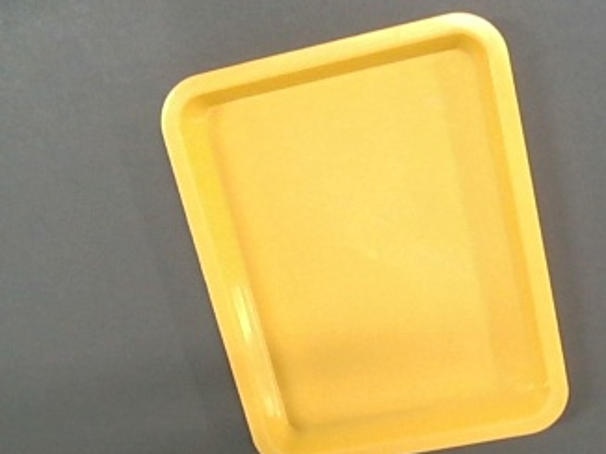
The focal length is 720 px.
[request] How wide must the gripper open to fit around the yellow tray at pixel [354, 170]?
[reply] 0.264 m.
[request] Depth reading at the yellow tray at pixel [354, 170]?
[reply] 0.570 m.
